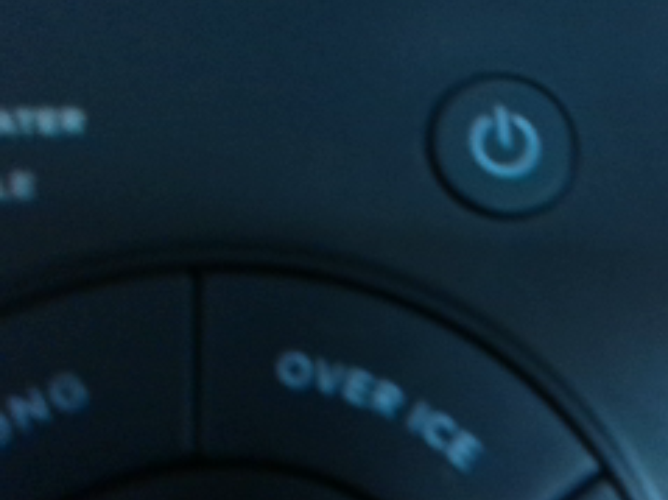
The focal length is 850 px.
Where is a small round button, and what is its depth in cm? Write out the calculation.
Pixel: (501, 135)
Edges: (434, 146), (571, 146)
Span in the image = 571 - 434 = 137 px
Physical span ≈ 1.1 cm
Depth = focal length × physical span / span in the image = 850 × 1.1 / 137 = 6.8 cm
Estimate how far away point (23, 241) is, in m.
0.060
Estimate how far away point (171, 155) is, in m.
0.063
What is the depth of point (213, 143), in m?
0.064
